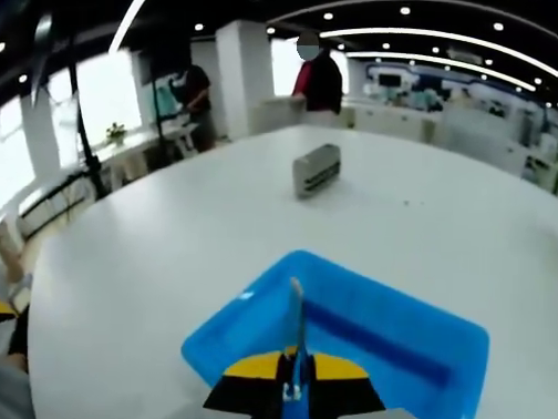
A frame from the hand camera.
The container at pixel <402, 331> appears at a camera distance of 13.9 centimetres.
The spot at pixel <197, 83> appears at a camera distance of 197.5 centimetres.
Between the container at pixel <402, 331> and the spot at pixel <318, 261>, the distance is 8.7 centimetres.
